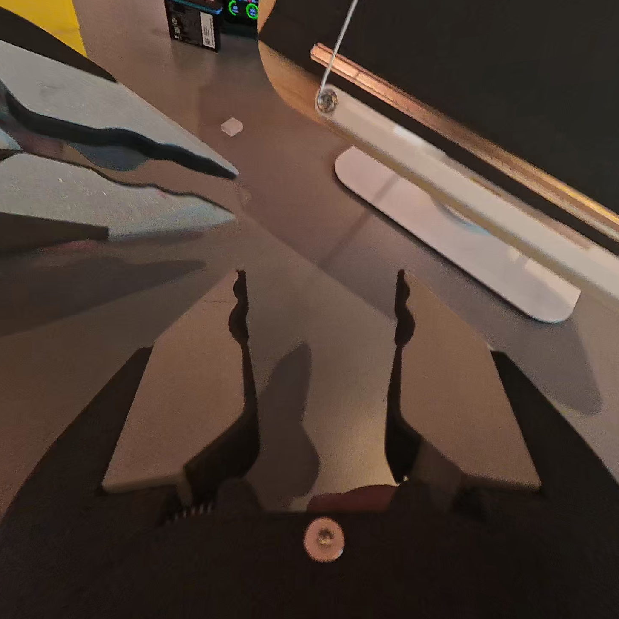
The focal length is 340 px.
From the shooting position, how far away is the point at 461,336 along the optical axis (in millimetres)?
95

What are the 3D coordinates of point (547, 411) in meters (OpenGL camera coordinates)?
(0.052, -0.022, -0.073)

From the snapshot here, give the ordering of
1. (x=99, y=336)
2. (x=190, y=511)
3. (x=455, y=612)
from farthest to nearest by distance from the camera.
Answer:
1. (x=99, y=336)
2. (x=190, y=511)
3. (x=455, y=612)

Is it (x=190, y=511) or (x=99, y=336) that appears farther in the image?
(x=99, y=336)

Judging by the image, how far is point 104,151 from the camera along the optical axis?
17.9cm

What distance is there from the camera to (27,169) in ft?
0.447

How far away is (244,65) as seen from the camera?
35.4 centimetres

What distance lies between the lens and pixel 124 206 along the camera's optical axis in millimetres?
154

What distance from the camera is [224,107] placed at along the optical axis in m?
0.316

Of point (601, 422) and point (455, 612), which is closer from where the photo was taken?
point (455, 612)

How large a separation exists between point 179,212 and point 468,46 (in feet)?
0.530

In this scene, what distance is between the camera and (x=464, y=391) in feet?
0.257

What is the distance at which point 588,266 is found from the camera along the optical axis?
154 mm

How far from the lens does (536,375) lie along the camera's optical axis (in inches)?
8.95

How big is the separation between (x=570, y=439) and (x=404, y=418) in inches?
1.30

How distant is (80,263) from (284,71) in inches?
6.77

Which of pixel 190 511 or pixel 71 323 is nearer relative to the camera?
pixel 190 511

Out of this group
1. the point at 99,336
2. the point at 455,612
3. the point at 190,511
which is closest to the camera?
the point at 455,612

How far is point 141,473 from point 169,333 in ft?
0.139

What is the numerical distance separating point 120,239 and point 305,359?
146 mm

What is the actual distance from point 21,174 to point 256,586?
16.2 centimetres

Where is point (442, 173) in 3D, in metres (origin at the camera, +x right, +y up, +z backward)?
(0.067, 0.068, -0.168)

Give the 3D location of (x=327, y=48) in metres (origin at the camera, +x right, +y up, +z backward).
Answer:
(0.011, 0.146, -0.189)
